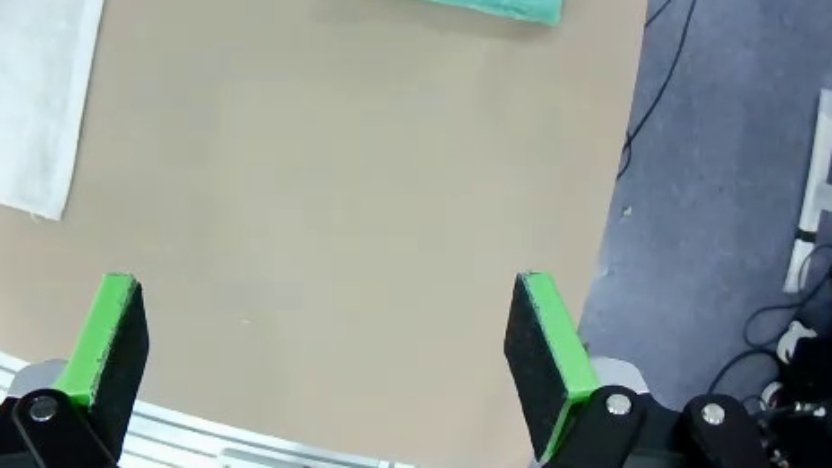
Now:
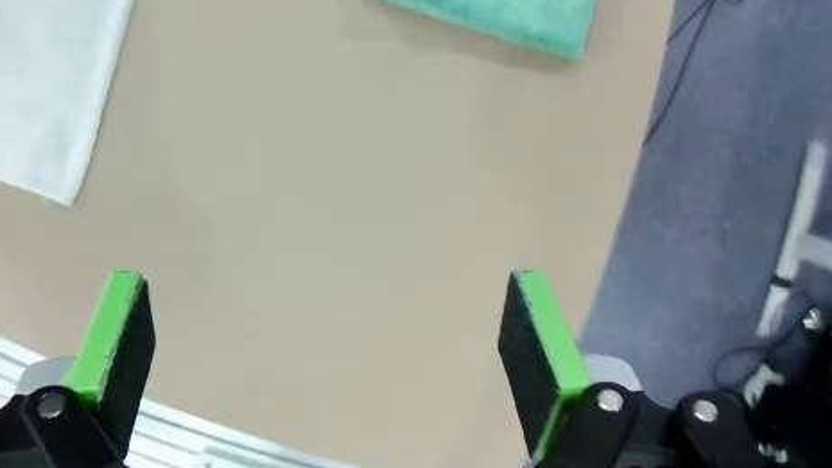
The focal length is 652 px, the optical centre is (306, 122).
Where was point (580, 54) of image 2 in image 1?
[557, 19]
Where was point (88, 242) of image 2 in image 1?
[82, 254]
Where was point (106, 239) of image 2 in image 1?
[99, 249]
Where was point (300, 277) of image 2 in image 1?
[293, 272]
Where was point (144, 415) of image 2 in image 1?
[157, 420]
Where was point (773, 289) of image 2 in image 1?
[798, 244]
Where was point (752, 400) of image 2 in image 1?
[785, 356]
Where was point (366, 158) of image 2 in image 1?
[349, 146]
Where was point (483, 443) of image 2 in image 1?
[495, 428]
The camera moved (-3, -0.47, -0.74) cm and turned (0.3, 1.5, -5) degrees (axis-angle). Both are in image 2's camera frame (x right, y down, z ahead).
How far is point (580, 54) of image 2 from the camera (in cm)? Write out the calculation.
Same point in image 1: (557, 19)
Lens distortion: too large to triangulate
Estimated depth ≈ 47.8 cm
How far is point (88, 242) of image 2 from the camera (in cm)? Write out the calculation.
Same point in image 1: (82, 254)
Lens distortion: too large to triangulate
Estimated depth ≈ 54.7 cm
